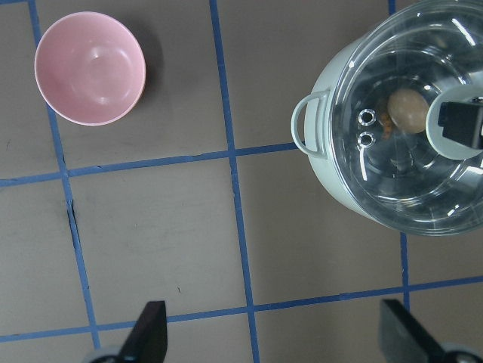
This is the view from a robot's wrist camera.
1. quick check: the egg left or right of the tool tip
Tell me briefly.
It's right for the egg.
2. How far is it, along the gripper's heading, from the fingertips to the egg, in centimetres? Tell me briefly.
Around 27.1 cm to go.
